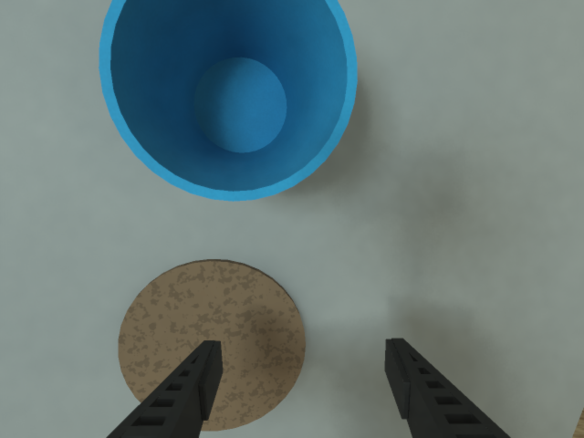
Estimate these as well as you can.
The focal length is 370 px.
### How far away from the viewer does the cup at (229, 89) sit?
about 6.9 in

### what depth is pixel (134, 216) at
about 7.3 in

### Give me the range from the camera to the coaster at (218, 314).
about 7.7 in

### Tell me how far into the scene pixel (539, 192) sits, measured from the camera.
about 8.1 in

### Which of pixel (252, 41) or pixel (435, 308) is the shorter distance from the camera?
pixel (252, 41)

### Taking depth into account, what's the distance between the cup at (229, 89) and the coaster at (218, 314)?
about 4.5 in

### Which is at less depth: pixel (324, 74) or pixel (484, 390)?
pixel (324, 74)

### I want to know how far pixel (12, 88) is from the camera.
about 6.6 in

